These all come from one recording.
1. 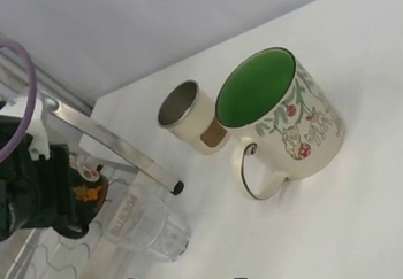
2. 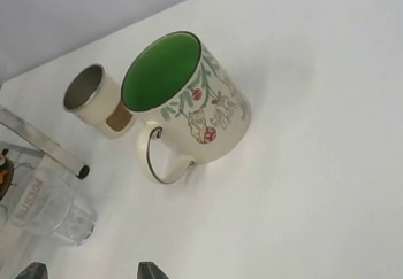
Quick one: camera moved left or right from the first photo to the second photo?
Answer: right
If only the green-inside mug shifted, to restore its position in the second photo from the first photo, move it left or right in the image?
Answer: left
